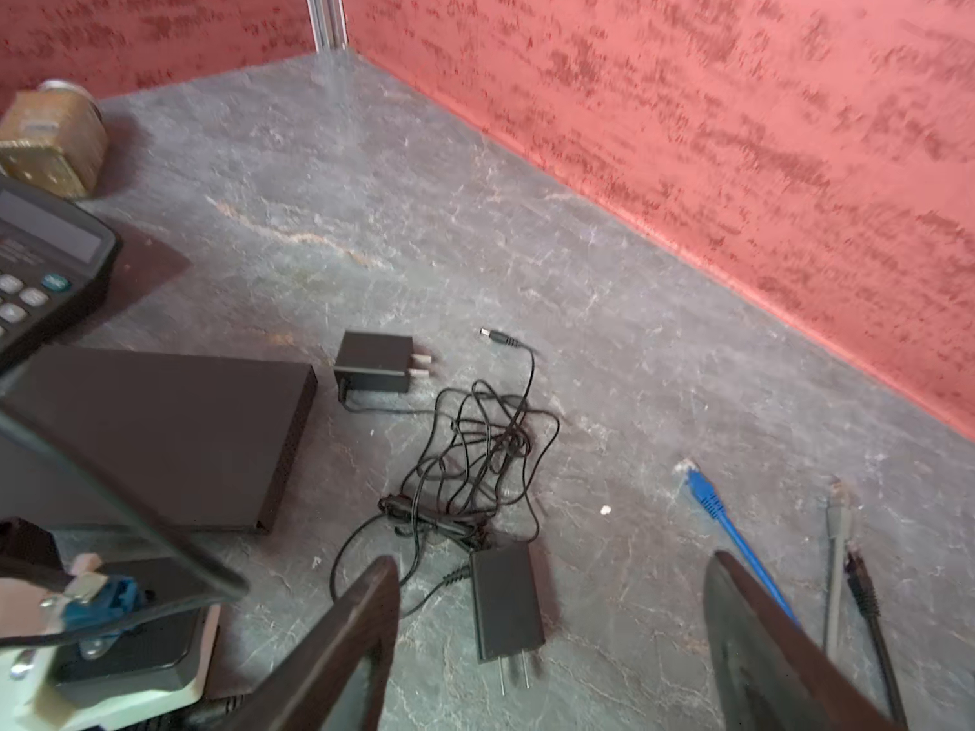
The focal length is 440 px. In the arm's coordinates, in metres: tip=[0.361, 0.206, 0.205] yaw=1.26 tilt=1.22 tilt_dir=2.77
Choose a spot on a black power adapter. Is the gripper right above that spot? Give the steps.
Black power adapter: pixel (506, 600)
Going straight down, the gripper lands at: (479, 687)
Error right in the image ≈ 0.010 m
Error up in the image ≈ 0.032 m
Image right, in the arm's axes = (cos(yaw), sin(yaw)) = (cos(1.26), sin(1.26)) = (0.306, 0.952)
Image up, in the arm's axes = (-sin(yaw), cos(yaw)) = (-0.952, 0.306)
Move = error right × image right + error up × image up = 0.010 × (0.306, 0.952) + 0.032 × (-0.952, 0.306) = (-0.027, 0.019) m
New position = tip + move = (0.361, 0.206) + (-0.027, 0.019) = (0.334, 0.225) m
Distance to move = √((-0.027)² + 0.019²) = 0.033 m
Lined up (within 0.02 m)? 0.033 ≥ 0.02, so no
